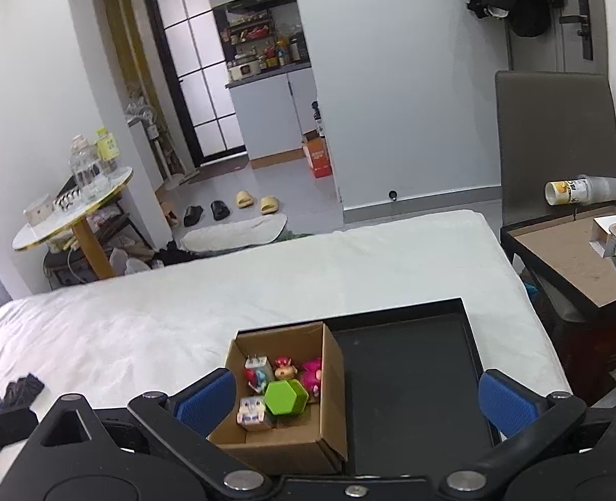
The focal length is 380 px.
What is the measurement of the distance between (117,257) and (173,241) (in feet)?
2.10

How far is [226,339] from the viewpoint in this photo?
28.00 inches

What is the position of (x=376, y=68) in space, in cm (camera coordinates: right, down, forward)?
(27.9, -81.3, 152.8)

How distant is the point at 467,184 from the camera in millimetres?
1752

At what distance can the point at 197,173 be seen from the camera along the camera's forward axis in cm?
333.4

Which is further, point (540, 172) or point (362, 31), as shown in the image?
point (362, 31)

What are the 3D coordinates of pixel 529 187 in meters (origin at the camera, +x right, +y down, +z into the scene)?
(0.554, -0.171, 0.836)

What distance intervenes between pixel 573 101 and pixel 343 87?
1.05 m

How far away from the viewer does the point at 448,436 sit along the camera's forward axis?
0.42 metres

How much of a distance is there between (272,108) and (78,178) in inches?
76.49

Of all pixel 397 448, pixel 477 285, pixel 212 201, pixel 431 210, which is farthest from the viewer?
pixel 212 201

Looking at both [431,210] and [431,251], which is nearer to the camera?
[431,251]

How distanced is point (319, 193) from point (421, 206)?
694 mm

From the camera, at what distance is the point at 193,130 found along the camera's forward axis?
3350mm

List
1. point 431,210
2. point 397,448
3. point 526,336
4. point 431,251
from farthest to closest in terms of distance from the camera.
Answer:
point 431,210 > point 431,251 > point 526,336 > point 397,448

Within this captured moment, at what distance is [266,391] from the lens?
0.49 m

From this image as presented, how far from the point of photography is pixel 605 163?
77.9cm

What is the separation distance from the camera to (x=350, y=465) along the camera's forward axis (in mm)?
427

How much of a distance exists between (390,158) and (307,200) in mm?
643

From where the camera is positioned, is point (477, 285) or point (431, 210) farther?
point (431, 210)

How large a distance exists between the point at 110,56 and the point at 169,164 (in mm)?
1205

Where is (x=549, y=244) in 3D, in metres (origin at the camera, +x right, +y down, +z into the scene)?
(0.524, -0.022, 0.708)

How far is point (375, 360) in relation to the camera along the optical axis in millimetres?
564
